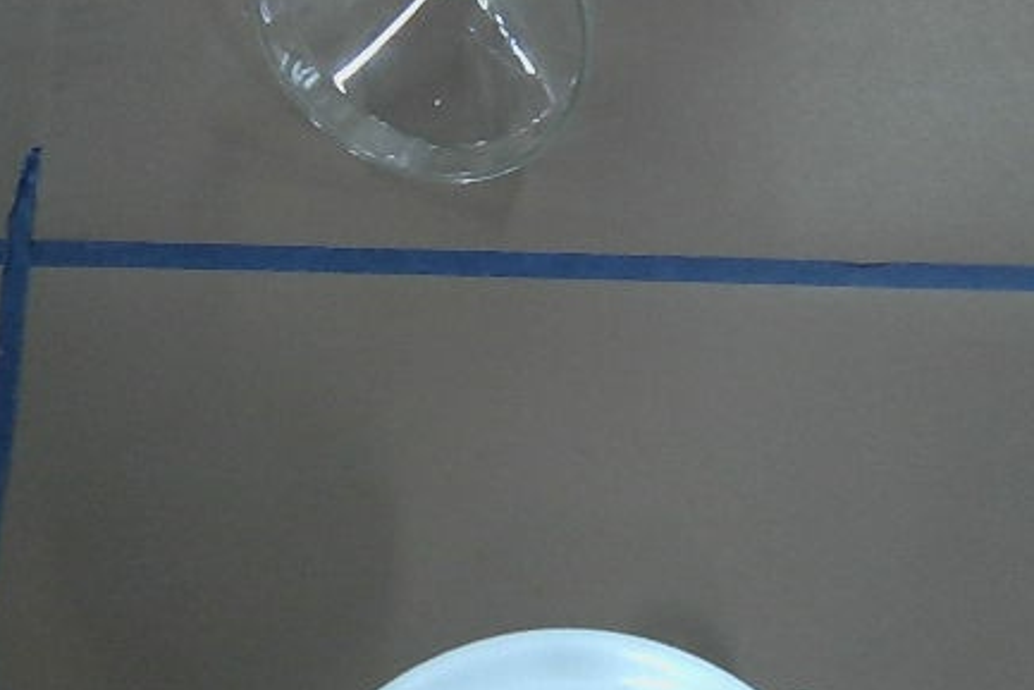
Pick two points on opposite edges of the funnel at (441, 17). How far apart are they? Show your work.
Physical size ≈ 12.5 cm
Endpoints: (256, 17), (588, 17)
Size in pixels = 588 − 256 = 332 px
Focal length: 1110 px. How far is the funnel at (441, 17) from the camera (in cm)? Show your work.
Distance from the camera = focal length × physical size ÷ size in pixels = 1110 × 12.5 ÷ 332 = 41.8 cm
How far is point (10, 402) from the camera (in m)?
0.39
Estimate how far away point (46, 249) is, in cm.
40.0
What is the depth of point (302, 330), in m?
0.40
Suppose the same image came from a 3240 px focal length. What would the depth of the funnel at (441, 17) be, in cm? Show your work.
Distance from the camera = focal length × physical size ÷ size in pixels = 3240 × 12.5 ÷ 332 = 122.0 cm
